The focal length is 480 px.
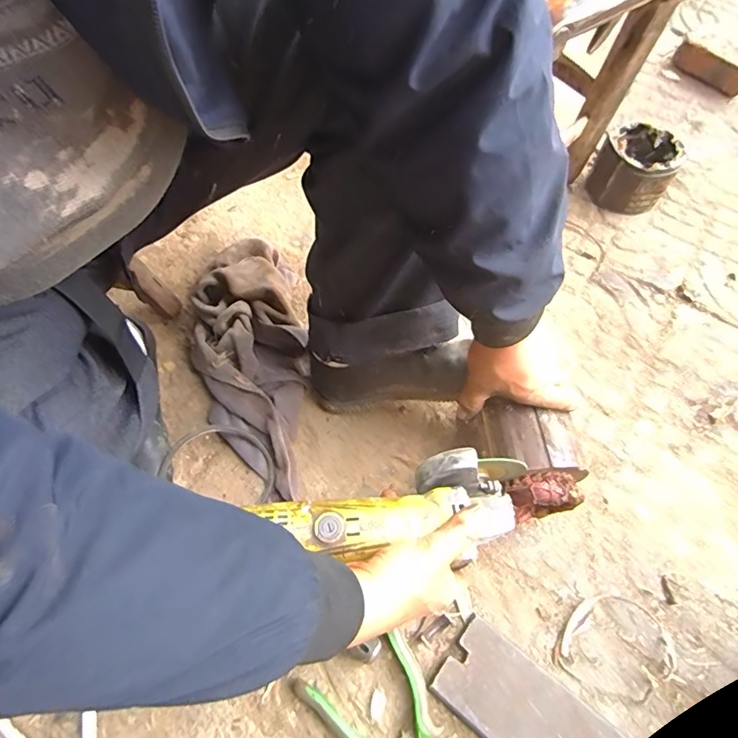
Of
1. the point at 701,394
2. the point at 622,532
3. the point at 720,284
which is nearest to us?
the point at 622,532

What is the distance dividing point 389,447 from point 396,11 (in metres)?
0.476

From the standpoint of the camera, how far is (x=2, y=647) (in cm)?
17.9

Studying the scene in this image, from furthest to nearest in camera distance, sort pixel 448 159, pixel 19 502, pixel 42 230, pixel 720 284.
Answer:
1. pixel 720 284
2. pixel 448 159
3. pixel 42 230
4. pixel 19 502

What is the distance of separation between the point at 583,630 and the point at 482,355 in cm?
33.6

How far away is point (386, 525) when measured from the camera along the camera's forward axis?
1.331 feet

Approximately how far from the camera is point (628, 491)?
59.2cm

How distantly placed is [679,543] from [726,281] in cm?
43.6

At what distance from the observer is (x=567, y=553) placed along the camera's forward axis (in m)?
0.560

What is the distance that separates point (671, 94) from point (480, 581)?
1.042 metres

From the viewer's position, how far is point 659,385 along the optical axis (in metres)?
0.662

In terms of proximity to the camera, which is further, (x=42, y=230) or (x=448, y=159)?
(x=448, y=159)

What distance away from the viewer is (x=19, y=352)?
12.47 inches

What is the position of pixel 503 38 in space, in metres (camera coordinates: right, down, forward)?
(0.065, -0.160, 0.231)

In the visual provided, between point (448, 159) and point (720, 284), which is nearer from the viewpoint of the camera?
point (448, 159)

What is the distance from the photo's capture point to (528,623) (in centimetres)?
52.3

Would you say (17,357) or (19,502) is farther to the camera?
(17,357)

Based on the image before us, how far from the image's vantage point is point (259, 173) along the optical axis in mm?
476

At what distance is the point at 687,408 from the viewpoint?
0.648m

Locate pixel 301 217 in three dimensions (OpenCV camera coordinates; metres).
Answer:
(-0.111, -0.248, 0.781)

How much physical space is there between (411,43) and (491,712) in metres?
0.561

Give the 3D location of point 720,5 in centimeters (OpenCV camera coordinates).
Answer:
(85.3, -88.3, 115.7)

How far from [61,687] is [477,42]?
0.346 m
